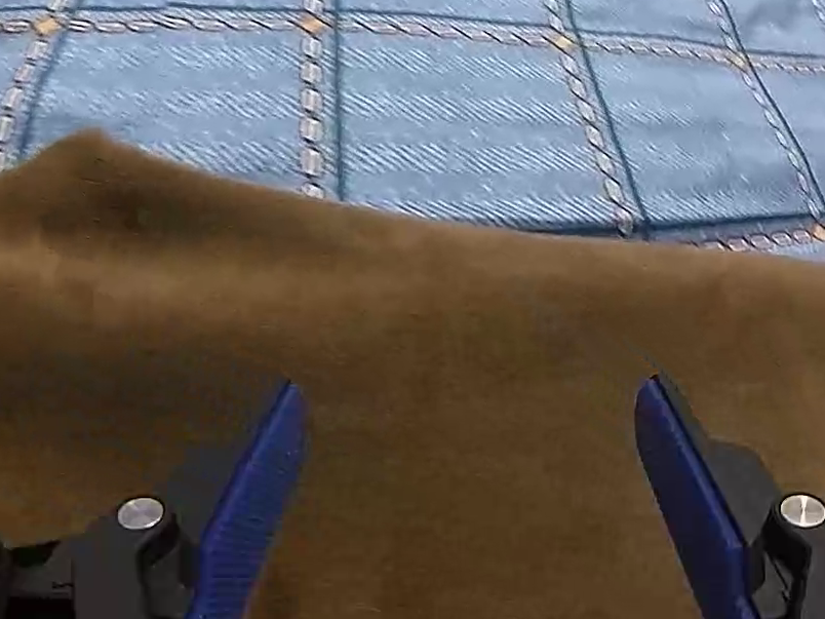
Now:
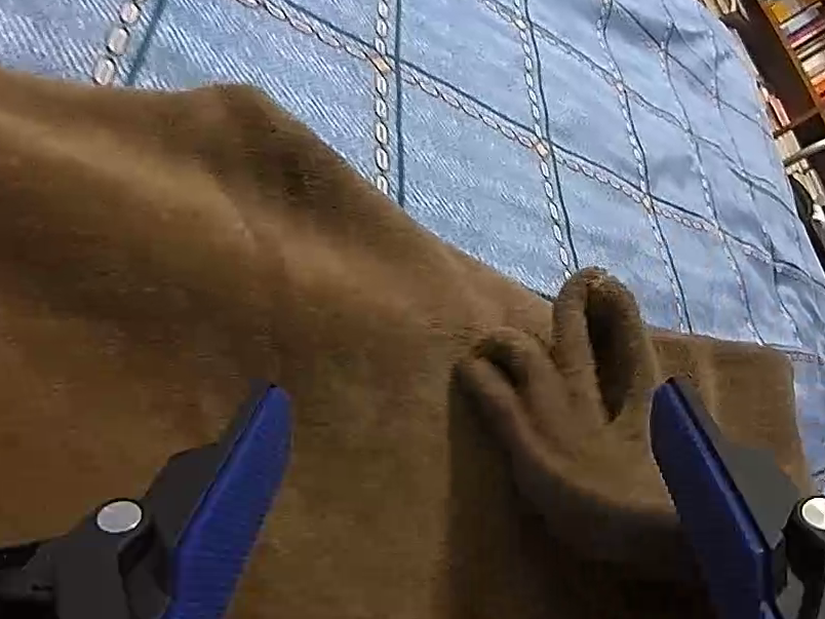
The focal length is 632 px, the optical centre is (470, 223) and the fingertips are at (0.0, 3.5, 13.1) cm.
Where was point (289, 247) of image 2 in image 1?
[112, 288]
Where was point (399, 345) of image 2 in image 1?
[249, 362]
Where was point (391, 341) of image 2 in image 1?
[237, 359]
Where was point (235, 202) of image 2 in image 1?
[63, 258]
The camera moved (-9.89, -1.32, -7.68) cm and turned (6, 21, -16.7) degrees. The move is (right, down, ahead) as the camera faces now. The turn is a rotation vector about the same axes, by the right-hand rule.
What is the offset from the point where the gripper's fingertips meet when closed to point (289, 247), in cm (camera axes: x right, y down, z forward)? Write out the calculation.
In image 1: (112, 288)
Lens distortion: too large to triangulate
Estimated depth ≈ 18.6 cm
Right of the camera ≈ -5.5 cm
Down from the camera ≈ 0.7 cm
Offset = (right, down, depth) - fingertips = (-5.5, 0.7, 18.6) - (0.0, 3.5, 13.1) = (-5.5, -2.8, 5.5) cm
Between the fingers? no
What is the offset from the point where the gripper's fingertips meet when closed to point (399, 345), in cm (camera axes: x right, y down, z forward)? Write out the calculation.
In image 1: (249, 362)
Lens distortion: small
Without the rotation = (249, 362) rotated by (-6, -21, 16.7) degrees = (-130, 348)
Shift in x = -130 - 399 = -529 px
Pixels from centre = -130 - 470 = -600 px
Depth = (focal length × move right - pixels from centre × move ahead) / shift = (632 × (-9.89) - (-600) × (-7.68)) / (-529) = (-6250.48 - 4608) / (-529) = -10858.48 / (-529) = 20.5 cm
Right of the camera = (x - centre x) × depth / focal length = (399 - 470) × 20.5 / 632 = -2.3 cm
Down from the camera = (y - centre y) × depth / focal length = (345 - 223) × 20.5 / 632 = 4.0 cm
Offset = (right, down, depth) - fingertips = (-2.3, 4.0, 20.5) - (0.0, 3.5, 13.1) = (-2.3, 0.5, 7.4) cm
Between the fingers? no
